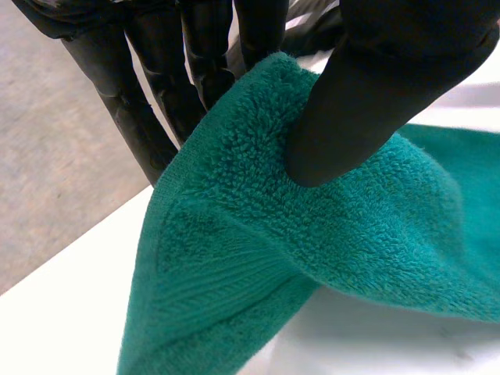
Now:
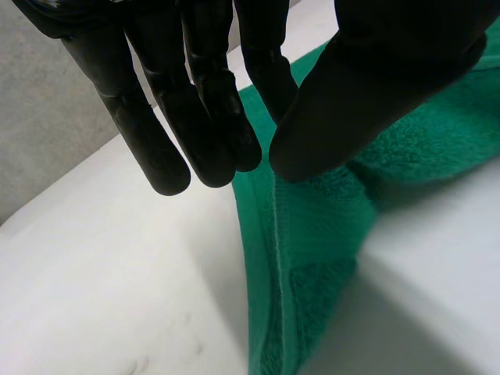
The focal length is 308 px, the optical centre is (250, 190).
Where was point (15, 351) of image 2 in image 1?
out of view
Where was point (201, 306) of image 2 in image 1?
out of view
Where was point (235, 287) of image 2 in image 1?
out of view
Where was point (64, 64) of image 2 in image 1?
[22, 182]
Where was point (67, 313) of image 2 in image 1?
out of view
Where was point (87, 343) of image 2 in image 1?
out of view
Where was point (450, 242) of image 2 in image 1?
out of view
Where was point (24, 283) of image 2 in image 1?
out of view
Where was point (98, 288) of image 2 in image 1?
out of view
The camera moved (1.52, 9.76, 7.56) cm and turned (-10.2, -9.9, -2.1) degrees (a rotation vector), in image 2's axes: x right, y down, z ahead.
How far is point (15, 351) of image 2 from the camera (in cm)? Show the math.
Match in image 1: out of view, so can't triangulate
Estimated depth ≈ 26.4 cm
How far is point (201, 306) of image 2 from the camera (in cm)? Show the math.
Match in image 1: out of view, so can't triangulate
Estimated depth ≈ 19.8 cm
